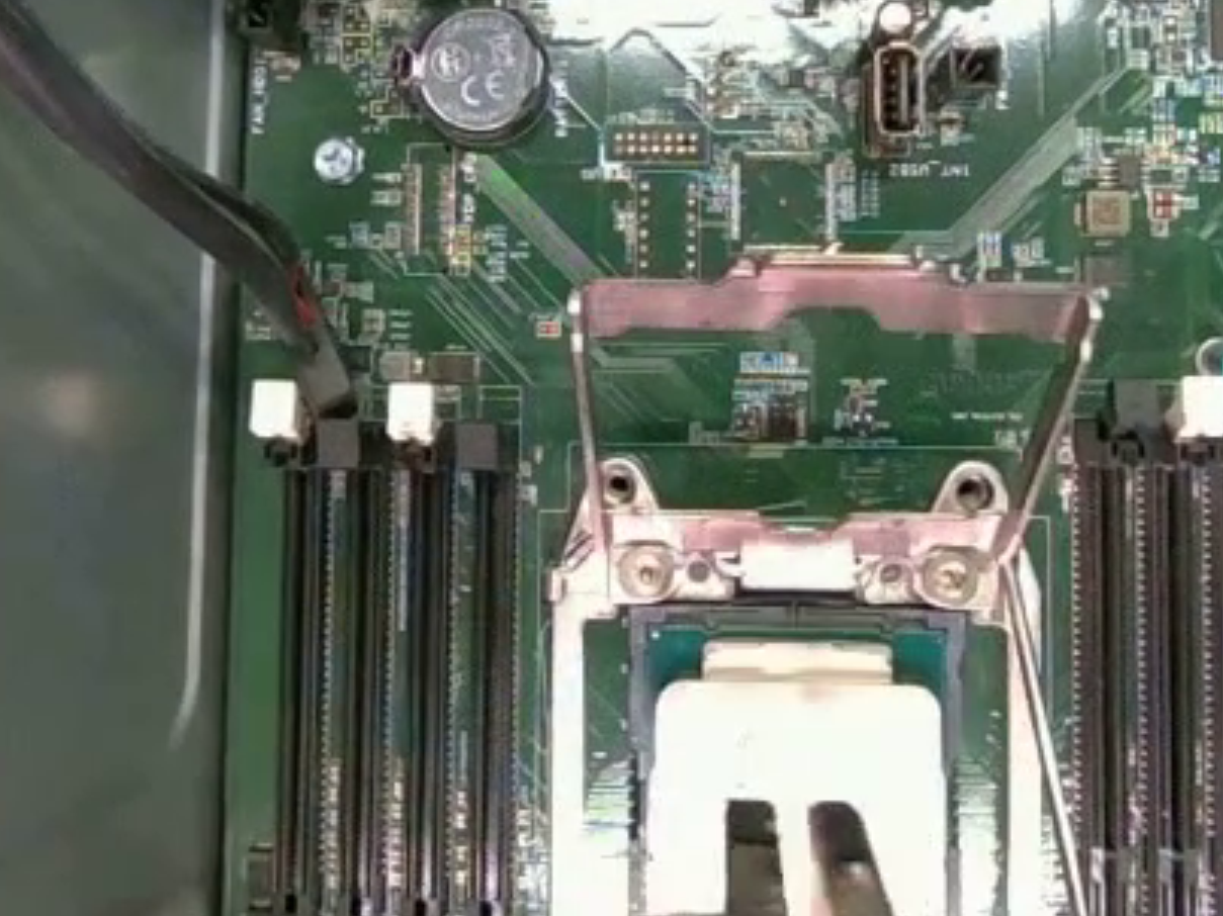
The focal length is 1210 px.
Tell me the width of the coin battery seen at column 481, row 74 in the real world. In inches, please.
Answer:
Probably around 0.9 in.
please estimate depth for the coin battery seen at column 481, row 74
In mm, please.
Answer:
It's 187 mm away.
